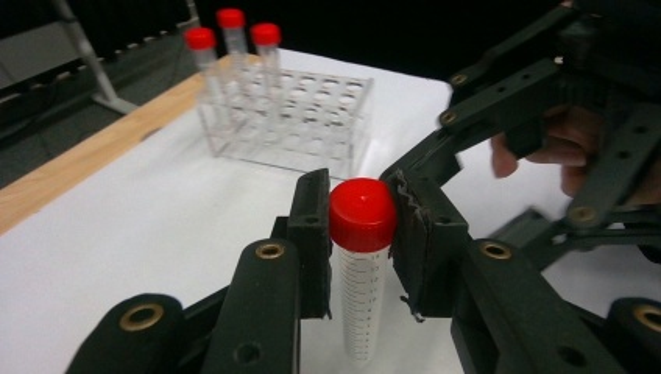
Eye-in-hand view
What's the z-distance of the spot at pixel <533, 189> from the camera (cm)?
~32 cm.
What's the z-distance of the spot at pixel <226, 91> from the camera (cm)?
~32 cm.
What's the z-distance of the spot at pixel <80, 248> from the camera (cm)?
~28 cm.
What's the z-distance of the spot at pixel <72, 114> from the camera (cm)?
~158 cm.
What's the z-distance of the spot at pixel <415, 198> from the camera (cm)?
~9 cm.
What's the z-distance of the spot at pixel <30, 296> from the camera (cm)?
~25 cm.
